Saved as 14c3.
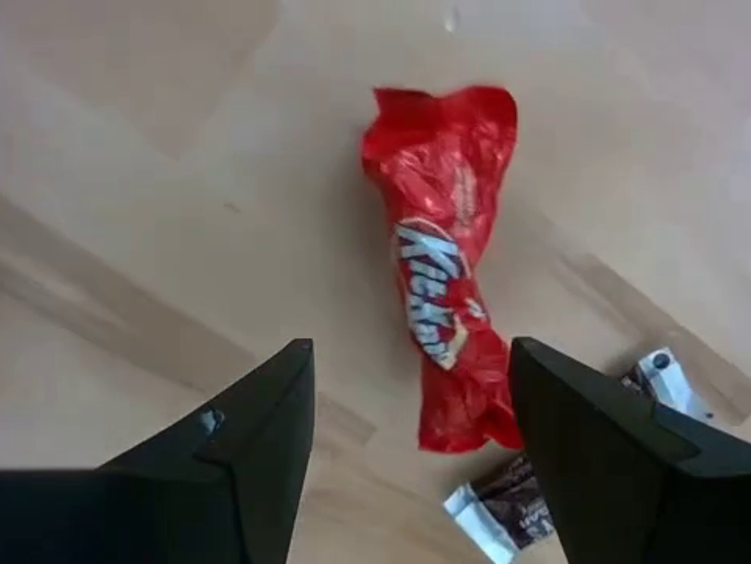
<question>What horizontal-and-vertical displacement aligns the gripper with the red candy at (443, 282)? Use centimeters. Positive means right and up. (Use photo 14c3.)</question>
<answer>[+0.4, +1.7]</answer>
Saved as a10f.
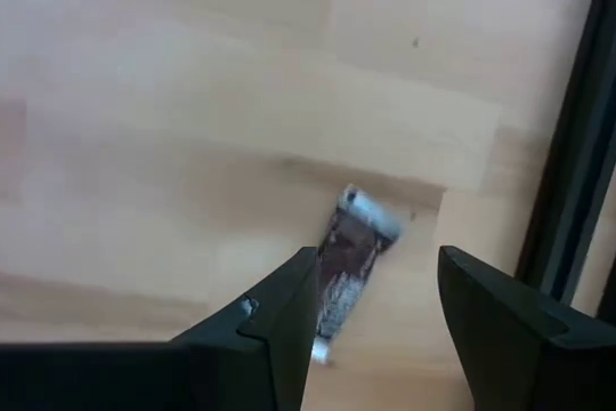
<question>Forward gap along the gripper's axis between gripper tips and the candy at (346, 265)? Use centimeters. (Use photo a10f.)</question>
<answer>5.7</answer>
